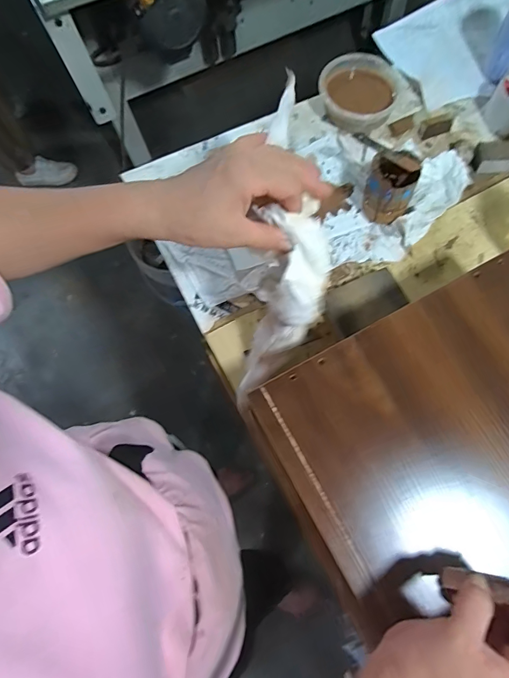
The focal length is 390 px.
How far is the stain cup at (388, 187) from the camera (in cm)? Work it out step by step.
Opposite edges: (401, 151), (378, 224)
True size ≈ 10.6 cm
Size in pixels = √((401 − 378)² + (224 − 151)²) = 77 px
Depth = focal length × true size / size in pixels = 390 × 10.6 / 77 = 53.7 cm
